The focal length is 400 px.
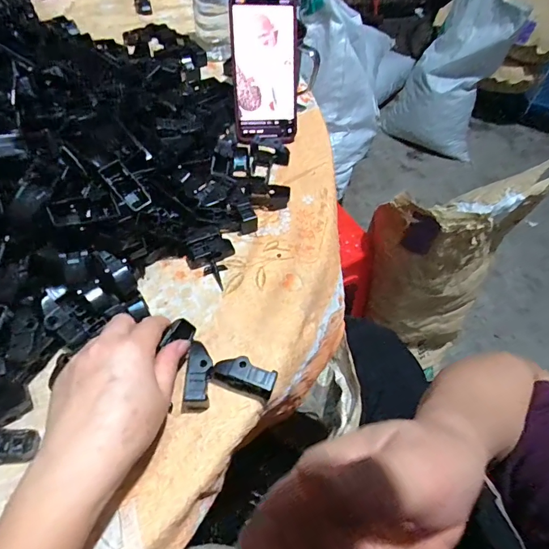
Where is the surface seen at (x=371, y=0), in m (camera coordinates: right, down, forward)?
(0.417, -1.174, 1.659)

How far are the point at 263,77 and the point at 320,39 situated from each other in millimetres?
495

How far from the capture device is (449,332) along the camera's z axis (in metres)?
0.972

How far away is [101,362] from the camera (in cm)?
25.5

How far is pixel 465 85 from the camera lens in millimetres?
1099

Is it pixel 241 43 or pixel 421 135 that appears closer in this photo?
pixel 241 43

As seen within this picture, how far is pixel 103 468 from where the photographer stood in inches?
8.95

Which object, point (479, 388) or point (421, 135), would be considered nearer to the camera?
point (479, 388)

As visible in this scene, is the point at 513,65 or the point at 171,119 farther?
the point at 513,65

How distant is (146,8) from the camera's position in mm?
631

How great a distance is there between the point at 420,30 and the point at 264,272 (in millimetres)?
1572

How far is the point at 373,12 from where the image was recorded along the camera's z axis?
168.1 centimetres

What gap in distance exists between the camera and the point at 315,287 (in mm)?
389

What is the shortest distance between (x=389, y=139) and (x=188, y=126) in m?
1.078

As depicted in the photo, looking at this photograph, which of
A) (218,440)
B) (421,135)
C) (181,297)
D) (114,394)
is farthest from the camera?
(421,135)

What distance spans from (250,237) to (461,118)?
1.018 m

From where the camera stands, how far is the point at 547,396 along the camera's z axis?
302 millimetres

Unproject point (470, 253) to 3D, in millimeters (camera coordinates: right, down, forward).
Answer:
(355, -38, 710)

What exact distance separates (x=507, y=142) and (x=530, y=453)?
112.6 centimetres

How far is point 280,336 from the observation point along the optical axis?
353mm

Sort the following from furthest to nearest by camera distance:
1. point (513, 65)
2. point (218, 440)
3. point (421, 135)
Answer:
point (421, 135) → point (513, 65) → point (218, 440)

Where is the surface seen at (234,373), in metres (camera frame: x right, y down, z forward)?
(-0.030, 0.077, 0.310)

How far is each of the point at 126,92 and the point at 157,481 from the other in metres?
0.378
